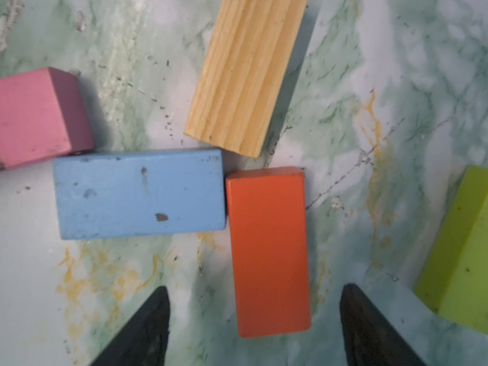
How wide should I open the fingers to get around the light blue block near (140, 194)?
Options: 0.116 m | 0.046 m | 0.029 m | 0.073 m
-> 0.029 m
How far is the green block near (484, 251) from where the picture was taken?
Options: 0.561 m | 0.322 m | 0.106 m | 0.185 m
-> 0.106 m
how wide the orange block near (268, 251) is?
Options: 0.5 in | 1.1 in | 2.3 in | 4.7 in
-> 1.1 in
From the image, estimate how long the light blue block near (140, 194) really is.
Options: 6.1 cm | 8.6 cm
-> 6.1 cm
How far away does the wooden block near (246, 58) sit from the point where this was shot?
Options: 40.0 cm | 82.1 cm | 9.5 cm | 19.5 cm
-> 9.5 cm
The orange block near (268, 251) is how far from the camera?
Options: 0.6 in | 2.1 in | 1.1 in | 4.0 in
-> 4.0 in
